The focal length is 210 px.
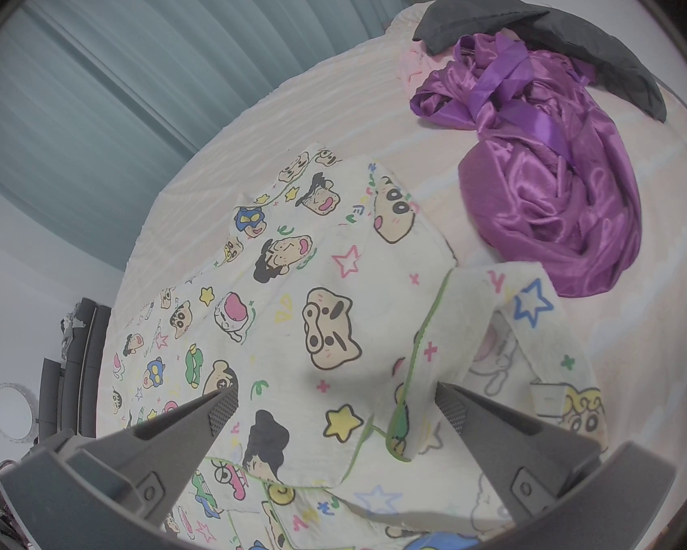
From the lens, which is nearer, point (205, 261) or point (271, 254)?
point (271, 254)

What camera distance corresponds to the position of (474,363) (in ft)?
0.322

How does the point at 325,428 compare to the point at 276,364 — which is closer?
the point at 325,428

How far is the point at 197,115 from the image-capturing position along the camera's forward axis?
89.2 cm

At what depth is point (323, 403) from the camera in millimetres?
120

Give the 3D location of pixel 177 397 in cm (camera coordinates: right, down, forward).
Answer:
(-19.5, 14.3, 18.0)

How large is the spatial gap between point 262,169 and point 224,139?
1.768 ft

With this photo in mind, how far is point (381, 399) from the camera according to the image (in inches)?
4.44

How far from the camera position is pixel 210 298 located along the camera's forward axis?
0.218m

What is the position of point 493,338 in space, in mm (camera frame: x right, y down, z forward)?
(83, 34, 100)

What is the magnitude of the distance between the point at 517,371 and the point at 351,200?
163 millimetres

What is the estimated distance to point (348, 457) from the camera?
10.3 cm

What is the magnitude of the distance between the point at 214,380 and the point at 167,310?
17.8cm

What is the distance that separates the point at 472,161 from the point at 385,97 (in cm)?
24.1

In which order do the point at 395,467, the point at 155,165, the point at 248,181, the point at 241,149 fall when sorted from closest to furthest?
the point at 395,467 < the point at 248,181 < the point at 241,149 < the point at 155,165

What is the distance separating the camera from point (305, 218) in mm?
193

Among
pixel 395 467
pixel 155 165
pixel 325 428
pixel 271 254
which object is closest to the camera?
pixel 395 467

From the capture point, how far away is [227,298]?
195mm

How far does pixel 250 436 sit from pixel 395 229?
0.589 feet

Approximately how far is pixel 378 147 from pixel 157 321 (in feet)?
1.317

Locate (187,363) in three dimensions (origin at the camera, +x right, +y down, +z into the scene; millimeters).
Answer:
(-178, 100, 191)

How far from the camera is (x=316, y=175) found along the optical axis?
0.712 ft

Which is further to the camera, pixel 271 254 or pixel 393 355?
pixel 271 254
